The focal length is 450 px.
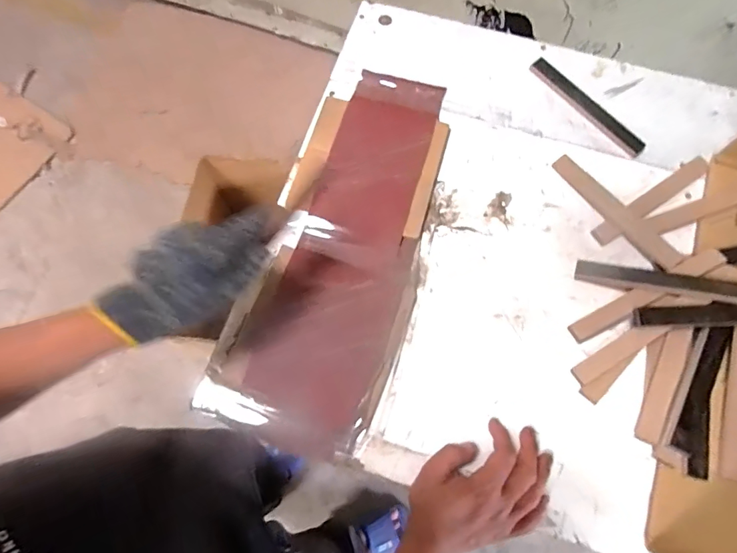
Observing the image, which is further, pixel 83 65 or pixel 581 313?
pixel 83 65

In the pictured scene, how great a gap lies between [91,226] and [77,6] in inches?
34.45

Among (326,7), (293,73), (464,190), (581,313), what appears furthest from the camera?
(293,73)

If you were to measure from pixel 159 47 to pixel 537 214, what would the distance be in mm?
1590

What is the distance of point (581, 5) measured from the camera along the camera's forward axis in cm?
114.8

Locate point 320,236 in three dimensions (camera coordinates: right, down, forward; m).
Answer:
(-0.055, -0.046, 0.513)

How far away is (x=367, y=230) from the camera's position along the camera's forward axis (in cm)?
51.9

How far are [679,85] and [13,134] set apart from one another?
6.028ft

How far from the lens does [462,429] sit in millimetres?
449

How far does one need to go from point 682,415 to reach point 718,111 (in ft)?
1.305

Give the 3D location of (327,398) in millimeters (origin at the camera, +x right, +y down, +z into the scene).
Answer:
(-42, 123, 452)

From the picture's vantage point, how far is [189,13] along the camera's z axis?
1.608 meters

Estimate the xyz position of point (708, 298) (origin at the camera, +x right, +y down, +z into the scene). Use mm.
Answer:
(343, 22, 450)

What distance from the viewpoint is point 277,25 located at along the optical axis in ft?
5.094

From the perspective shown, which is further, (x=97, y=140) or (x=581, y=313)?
(x=97, y=140)

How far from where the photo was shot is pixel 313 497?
48.18 inches

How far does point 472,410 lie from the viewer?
45.7 centimetres

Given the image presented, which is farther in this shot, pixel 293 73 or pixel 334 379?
pixel 293 73

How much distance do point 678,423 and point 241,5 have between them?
1.715 meters

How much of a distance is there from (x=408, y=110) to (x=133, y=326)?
409 mm

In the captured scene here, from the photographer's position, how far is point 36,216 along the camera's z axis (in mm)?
1449

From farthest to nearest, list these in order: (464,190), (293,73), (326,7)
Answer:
(293,73) > (326,7) > (464,190)

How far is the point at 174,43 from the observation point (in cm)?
158.2
